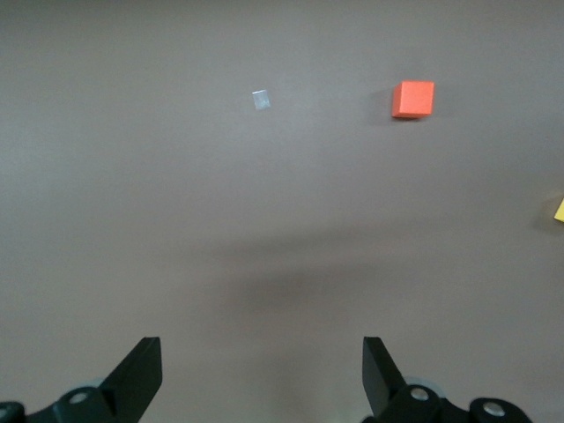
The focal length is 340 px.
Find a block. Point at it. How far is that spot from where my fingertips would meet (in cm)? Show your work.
Where the fingertips would meet: at (263, 344), depth ≈ 16.4 cm
Block: at (411, 101), depth ≈ 52.5 cm
Forward = object depth − fingertip depth = 52.5 − 16.4 = 36.1 cm
Right of the fingertips ≈ 20.7 cm
Down from the fingertips ≈ -23.8 cm
Straight-line distance = √(forward² + right² + down²) = √(36.1² + 20.7² + (-23.8)²) = 47.9 cm
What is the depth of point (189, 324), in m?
0.648
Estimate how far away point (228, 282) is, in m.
0.631
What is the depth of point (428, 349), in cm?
63.7
